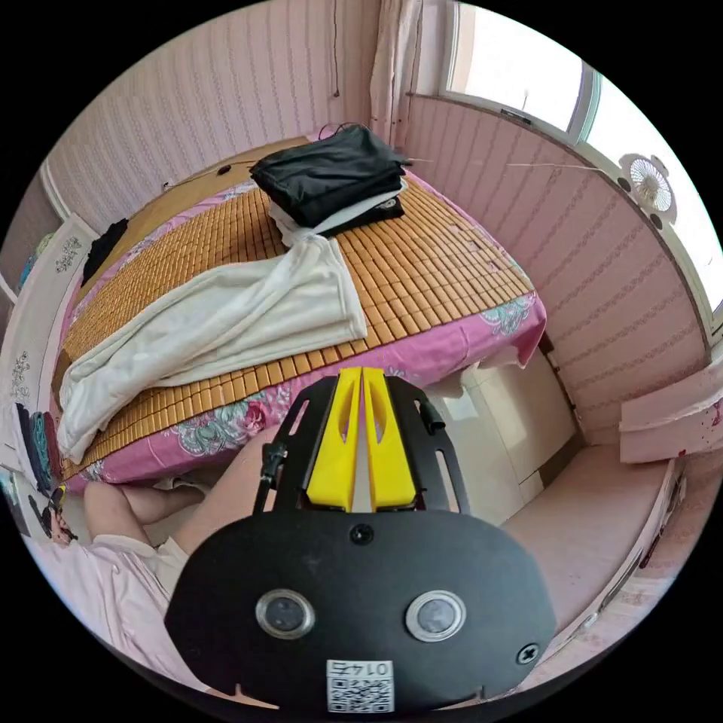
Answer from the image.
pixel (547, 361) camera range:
37.4 in
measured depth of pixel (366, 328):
13.7 in
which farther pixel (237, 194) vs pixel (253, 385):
pixel (237, 194)
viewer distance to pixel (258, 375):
12.8 in
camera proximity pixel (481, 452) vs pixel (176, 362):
pixel (176, 362)
